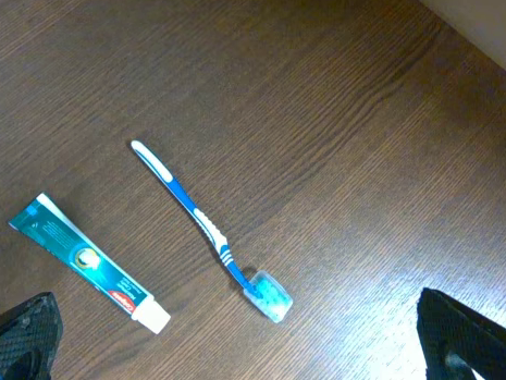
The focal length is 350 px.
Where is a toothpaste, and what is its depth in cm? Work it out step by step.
Pixel: (41, 221)
Edge pixels: (26, 208), (158, 332)
Span in the image = √((158 − 26)² + (332 − 208)²) = 181 px
Real span ≈ 14.3 cm
Depth = focal length × real span / span in the image = 350 × 14.3 / 181 = 27.7 cm
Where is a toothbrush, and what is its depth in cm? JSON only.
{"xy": [264, 291], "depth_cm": 27.2}
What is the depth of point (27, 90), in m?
0.32
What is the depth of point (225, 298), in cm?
28.1
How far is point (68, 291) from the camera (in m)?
0.28
